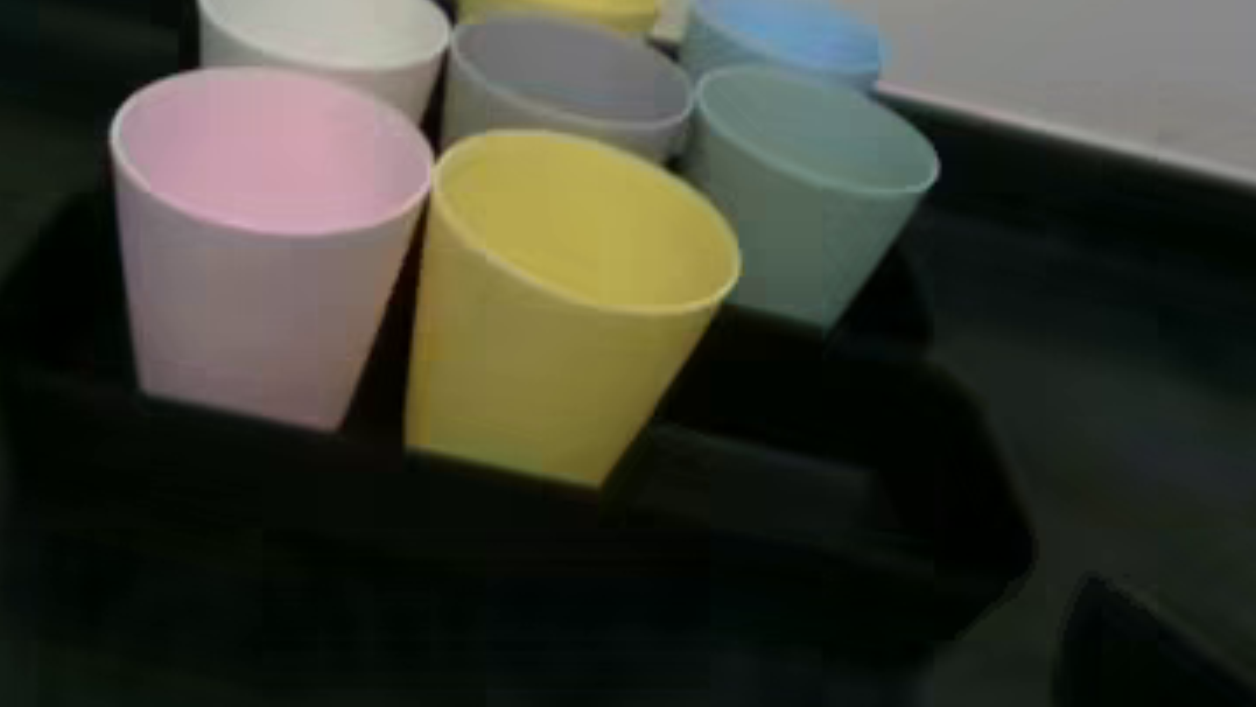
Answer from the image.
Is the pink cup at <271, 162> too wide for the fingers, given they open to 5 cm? yep
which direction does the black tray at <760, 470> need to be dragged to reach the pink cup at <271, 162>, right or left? left
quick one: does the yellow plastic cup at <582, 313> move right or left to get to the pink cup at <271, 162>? left
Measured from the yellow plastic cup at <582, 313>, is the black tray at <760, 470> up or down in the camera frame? down
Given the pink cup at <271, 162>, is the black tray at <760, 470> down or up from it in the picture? down
